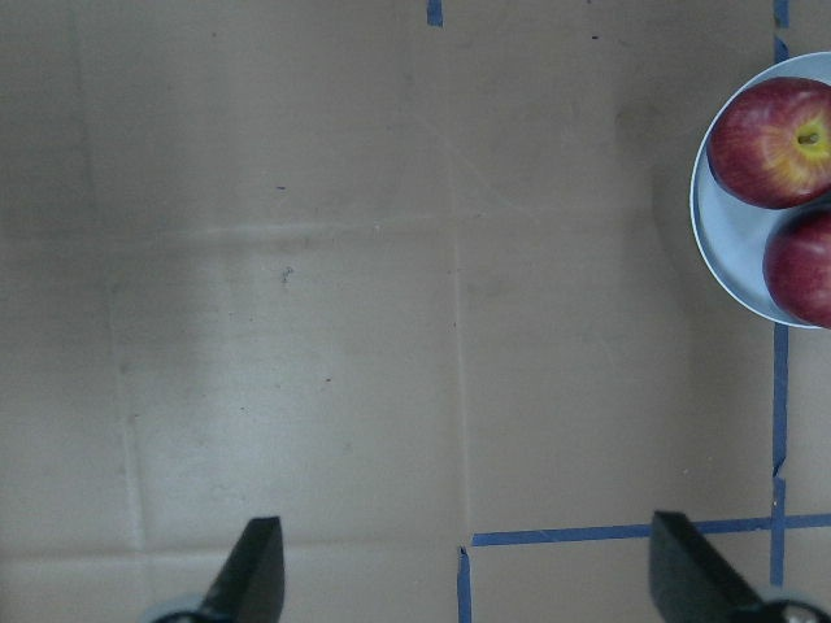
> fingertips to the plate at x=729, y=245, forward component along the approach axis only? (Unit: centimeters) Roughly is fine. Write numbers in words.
Twenty-seven centimetres.
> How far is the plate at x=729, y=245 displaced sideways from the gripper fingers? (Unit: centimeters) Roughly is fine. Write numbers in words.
Right twenty centimetres.
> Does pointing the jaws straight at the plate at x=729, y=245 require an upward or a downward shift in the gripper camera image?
Up.
